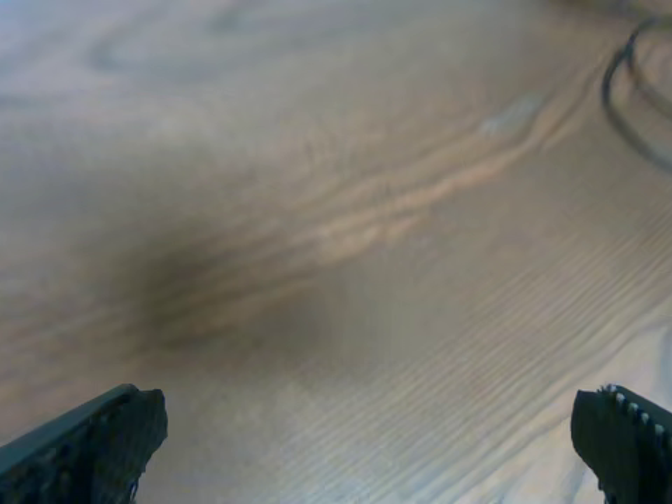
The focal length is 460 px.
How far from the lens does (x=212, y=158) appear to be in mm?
348

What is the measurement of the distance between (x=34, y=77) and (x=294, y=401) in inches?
12.18

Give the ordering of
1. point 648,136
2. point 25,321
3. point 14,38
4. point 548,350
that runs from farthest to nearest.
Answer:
1. point 648,136
2. point 14,38
3. point 548,350
4. point 25,321

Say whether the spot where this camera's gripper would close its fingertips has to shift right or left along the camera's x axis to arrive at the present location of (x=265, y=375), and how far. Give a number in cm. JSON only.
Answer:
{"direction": "left", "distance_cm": 5.0}

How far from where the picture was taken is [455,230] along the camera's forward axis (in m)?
0.35

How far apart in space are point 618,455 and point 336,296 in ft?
0.78

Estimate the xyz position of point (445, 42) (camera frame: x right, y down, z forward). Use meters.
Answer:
(0.111, -0.211, 0.448)

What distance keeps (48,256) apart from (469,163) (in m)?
0.32

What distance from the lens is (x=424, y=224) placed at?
1.150 ft

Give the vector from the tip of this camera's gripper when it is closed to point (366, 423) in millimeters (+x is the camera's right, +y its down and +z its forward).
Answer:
(12, 72, 185)

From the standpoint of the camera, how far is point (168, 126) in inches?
14.00

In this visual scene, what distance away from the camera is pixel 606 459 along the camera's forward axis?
0.09 meters

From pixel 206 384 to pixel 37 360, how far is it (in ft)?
0.31

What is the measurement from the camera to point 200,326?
0.29m

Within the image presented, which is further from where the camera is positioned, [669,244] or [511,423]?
[669,244]

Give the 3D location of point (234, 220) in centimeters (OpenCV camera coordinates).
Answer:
(-7.1, -2.2, 32.8)

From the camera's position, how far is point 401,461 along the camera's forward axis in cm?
27.3

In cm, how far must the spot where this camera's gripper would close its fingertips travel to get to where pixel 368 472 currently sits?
19.9

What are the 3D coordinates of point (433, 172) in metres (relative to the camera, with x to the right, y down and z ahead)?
(0.082, -0.066, 0.374)

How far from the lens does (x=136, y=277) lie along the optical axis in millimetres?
300

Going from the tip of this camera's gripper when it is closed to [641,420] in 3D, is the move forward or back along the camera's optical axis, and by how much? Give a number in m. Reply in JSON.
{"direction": "back", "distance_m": 0.020}

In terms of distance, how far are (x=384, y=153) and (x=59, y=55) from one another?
0.871 ft

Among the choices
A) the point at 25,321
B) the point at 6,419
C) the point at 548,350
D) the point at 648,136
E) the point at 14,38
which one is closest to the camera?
the point at 6,419

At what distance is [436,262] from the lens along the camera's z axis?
13.27 inches

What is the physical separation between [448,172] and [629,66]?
0.29 metres

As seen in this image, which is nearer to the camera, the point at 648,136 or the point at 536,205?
the point at 536,205
